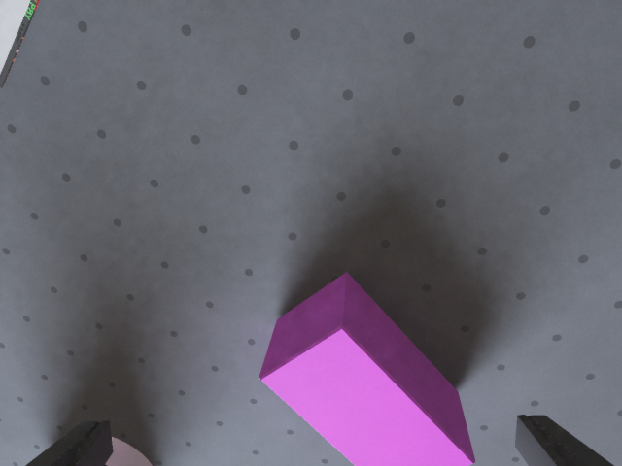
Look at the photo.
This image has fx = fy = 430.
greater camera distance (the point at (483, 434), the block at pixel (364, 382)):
point at (483, 434)
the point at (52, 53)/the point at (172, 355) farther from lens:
point at (172, 355)
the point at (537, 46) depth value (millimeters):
135
